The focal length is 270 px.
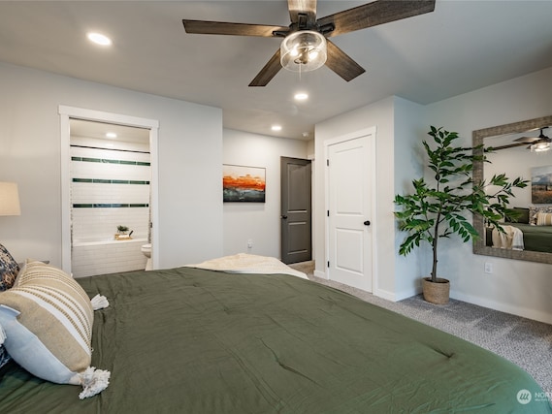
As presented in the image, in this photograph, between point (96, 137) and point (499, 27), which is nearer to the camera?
point (499, 27)

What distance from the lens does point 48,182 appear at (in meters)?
2.73

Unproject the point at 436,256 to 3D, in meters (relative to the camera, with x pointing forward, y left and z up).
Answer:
(3.30, -1.95, -0.60)

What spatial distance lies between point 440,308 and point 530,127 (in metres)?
2.14

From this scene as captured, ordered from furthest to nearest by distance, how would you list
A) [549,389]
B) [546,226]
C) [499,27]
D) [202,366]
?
[546,226] > [499,27] > [549,389] > [202,366]

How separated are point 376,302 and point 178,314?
2699mm

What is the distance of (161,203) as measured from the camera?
3.29m

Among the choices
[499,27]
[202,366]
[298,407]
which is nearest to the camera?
[298,407]

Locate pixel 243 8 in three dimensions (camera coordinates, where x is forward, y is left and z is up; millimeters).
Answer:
(1862, 225, 1358)

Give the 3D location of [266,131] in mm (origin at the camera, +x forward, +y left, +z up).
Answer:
(4915, 174, 1366)

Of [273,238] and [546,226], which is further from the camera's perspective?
[273,238]

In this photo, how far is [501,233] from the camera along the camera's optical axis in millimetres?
3016

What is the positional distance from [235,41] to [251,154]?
113 inches

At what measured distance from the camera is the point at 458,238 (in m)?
3.38

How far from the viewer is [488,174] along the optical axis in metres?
3.13

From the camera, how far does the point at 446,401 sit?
0.69 m

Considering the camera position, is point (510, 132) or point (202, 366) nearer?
point (202, 366)

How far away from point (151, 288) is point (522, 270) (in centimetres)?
357

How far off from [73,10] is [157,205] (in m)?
1.92

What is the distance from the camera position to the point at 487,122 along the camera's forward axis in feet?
10.3

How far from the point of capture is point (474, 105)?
126 inches

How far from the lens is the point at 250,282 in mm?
1713

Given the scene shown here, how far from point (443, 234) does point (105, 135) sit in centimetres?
559
